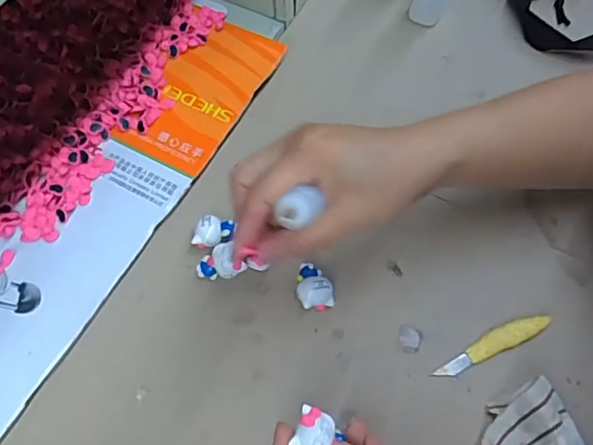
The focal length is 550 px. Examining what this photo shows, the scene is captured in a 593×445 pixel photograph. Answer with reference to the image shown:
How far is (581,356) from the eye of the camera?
1.277 ft

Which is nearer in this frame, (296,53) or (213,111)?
(213,111)

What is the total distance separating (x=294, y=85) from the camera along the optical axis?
1.822 feet

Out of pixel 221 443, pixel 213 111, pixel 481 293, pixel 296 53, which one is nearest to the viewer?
pixel 221 443

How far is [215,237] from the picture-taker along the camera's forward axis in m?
0.412

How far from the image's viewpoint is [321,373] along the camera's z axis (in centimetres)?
38.3

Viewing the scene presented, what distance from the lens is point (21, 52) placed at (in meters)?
0.480

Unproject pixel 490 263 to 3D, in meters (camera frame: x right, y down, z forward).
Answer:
(0.150, 0.032, 0.426)

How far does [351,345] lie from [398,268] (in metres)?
0.071

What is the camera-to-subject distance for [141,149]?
0.451 m

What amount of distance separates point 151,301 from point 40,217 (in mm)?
108

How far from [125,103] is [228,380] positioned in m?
0.246

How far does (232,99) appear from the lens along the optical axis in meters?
0.472

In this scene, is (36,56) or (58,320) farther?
(36,56)

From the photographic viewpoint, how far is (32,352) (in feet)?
1.227

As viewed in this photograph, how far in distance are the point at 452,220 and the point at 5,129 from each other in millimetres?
366

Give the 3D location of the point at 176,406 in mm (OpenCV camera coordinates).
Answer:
(-82, 125, 373)

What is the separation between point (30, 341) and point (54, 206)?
103mm

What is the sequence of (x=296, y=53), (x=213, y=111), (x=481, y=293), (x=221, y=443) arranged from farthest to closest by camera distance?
(x=296, y=53), (x=213, y=111), (x=481, y=293), (x=221, y=443)

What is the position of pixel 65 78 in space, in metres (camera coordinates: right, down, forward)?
(-0.200, -0.125, 0.476)

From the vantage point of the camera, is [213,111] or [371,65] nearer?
[213,111]

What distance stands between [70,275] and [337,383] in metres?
0.207

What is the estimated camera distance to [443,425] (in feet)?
1.194
